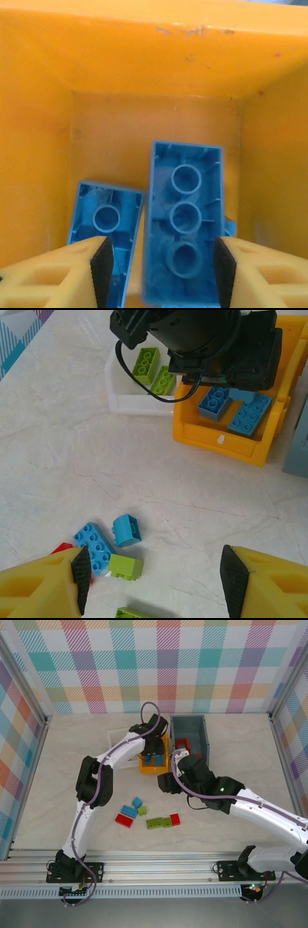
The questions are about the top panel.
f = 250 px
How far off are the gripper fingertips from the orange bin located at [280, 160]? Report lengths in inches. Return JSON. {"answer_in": 2.5}
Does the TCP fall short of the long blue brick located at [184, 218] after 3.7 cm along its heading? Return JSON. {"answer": false}
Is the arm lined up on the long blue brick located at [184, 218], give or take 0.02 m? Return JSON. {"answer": true}
